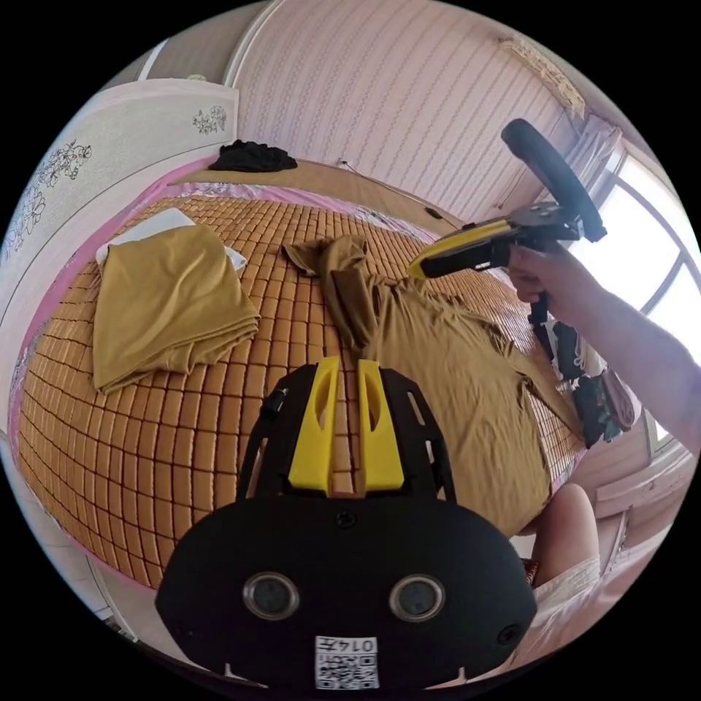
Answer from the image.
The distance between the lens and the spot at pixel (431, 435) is 3.0 inches.
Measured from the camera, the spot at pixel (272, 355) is 8.8 inches away.
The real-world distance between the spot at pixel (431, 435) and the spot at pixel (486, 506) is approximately 10.7 inches.
